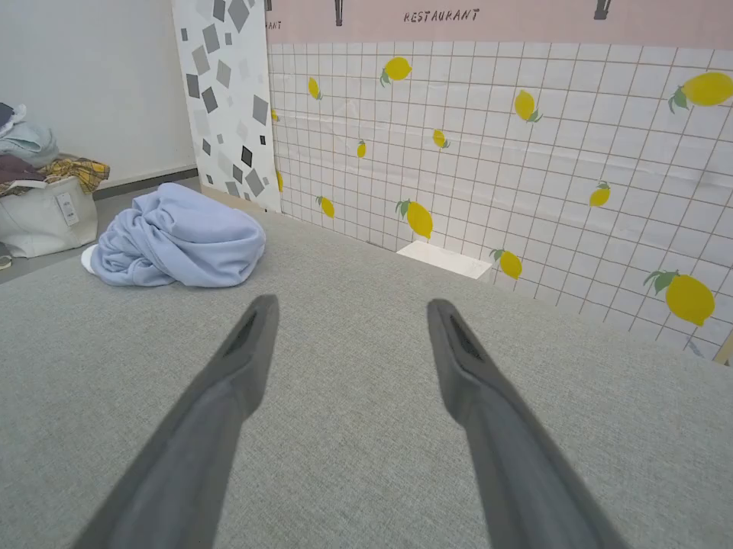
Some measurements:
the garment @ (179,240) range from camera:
370mm
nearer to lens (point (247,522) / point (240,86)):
point (247,522)
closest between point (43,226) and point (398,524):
point (398,524)
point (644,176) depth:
708mm
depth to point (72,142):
1527mm
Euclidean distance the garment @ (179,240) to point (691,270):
864mm
